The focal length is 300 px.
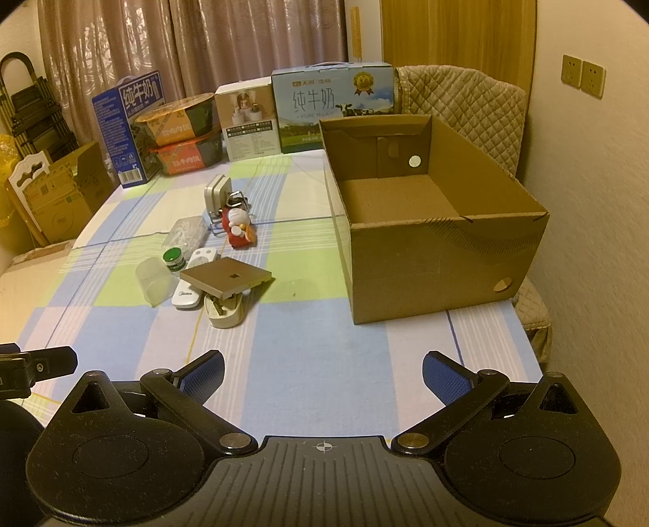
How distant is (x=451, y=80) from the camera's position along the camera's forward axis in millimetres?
642

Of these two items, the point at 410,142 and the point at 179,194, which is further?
the point at 179,194

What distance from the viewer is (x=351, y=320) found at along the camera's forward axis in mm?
340

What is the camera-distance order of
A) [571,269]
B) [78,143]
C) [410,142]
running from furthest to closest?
[78,143], [571,269], [410,142]

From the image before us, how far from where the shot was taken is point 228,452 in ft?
0.18

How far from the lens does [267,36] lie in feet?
3.80

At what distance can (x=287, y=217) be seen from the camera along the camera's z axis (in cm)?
49.6

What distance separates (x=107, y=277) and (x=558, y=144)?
114.9 cm

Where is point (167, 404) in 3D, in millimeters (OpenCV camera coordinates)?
(-41, 33, 68)

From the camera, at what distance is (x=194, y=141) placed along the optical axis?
61.0cm

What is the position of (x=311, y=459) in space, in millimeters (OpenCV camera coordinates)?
(-2, 35, 52)

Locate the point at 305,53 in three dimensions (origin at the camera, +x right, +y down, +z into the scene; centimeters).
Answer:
(-8.3, -116.0, 123.8)

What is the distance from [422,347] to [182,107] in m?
0.67

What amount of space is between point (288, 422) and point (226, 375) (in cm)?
8.5

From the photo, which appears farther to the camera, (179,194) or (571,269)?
(571,269)

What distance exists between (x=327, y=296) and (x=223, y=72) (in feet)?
5.04

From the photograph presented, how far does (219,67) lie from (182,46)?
0.25 meters

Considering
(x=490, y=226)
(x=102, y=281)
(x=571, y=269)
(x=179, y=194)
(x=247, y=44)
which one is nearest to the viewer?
(x=490, y=226)

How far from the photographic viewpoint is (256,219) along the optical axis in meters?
0.50

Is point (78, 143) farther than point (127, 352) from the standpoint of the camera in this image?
Yes

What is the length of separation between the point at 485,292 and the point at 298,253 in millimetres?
255

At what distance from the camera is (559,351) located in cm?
72.5

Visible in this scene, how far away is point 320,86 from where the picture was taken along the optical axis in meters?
0.57
